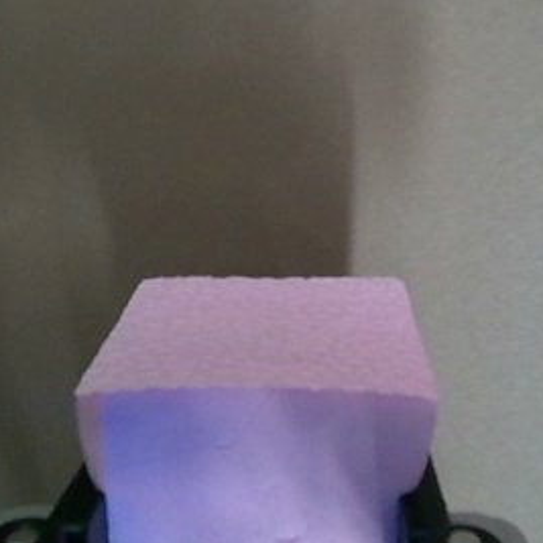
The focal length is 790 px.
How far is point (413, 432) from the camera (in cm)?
12.6
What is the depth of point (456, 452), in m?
0.241
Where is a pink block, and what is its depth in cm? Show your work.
Pixel: (255, 411)
Edges: (96, 479), (417, 479)
Apparent size = 417 - 96 = 321 px
True size ≈ 5.2 cm
Depth = focal length * true size / apparent size = 790 * 5.2 / 321 = 12.8 cm
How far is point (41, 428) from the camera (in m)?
0.255
